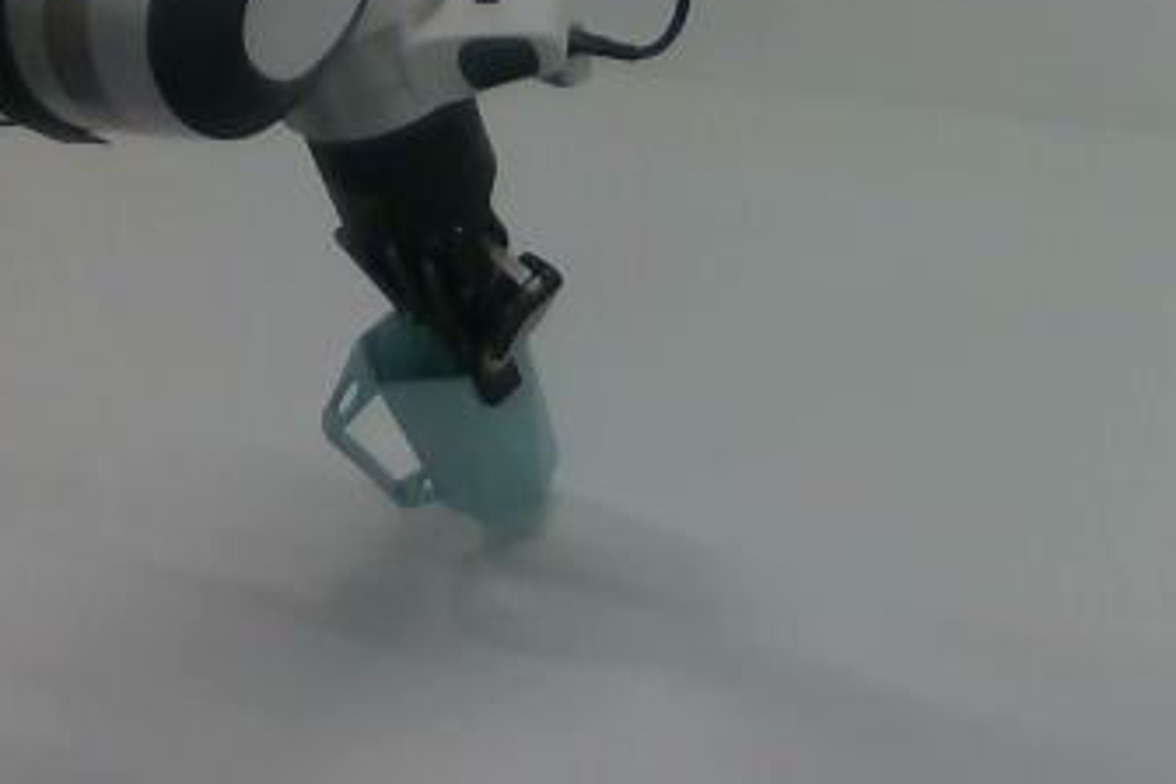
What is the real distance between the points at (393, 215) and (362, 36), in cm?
9.4
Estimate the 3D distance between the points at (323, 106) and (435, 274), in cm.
11.1
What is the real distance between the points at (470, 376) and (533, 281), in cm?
10.0
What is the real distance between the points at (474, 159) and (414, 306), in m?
0.111
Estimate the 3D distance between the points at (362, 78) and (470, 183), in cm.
8.2
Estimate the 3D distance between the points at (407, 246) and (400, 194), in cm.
6.4
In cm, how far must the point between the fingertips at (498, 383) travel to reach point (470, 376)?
1.8
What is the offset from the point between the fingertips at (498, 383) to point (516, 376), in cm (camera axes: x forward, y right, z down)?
-1.4, 1.0, -0.4
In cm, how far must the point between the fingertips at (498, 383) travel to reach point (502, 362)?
2.8
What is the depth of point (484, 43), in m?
0.869
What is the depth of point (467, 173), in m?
0.918
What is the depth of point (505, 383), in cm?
100.7
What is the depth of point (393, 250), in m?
0.958
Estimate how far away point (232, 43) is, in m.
0.749
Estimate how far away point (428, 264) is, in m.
0.944
